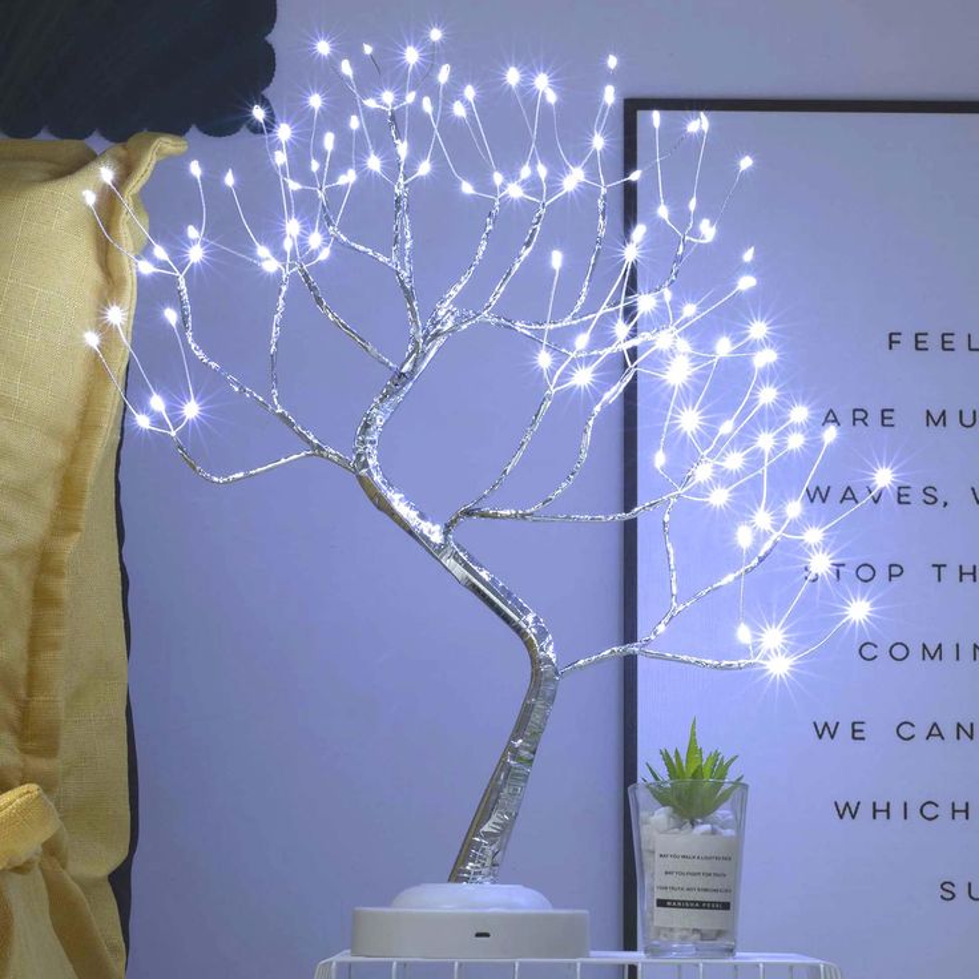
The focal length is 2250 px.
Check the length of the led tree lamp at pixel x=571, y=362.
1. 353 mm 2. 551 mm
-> 2.
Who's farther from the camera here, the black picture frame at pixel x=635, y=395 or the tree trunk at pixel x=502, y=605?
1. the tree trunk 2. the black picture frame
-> 2.
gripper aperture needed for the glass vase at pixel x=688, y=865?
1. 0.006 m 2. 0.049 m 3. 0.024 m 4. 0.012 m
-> 2.
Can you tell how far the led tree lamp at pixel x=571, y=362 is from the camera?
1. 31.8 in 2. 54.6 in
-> 2.
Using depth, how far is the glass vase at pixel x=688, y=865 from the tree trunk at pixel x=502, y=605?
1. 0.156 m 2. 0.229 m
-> 1.
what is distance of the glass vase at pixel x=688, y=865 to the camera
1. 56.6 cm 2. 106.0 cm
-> 2.
